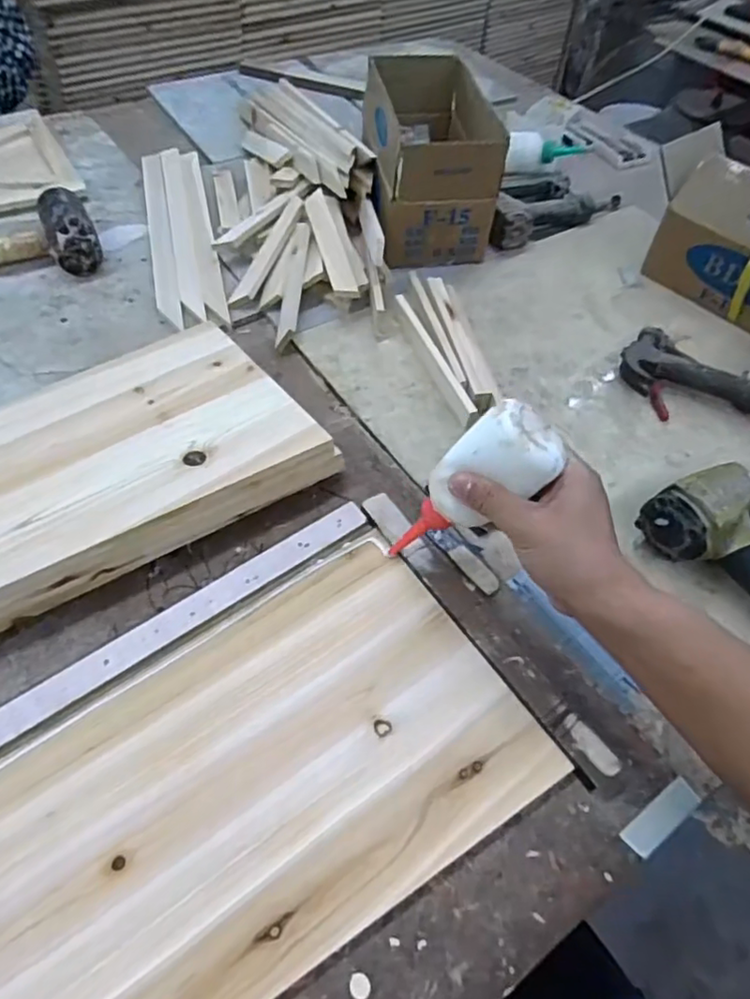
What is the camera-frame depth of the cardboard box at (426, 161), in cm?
78.1
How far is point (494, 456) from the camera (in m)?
0.423
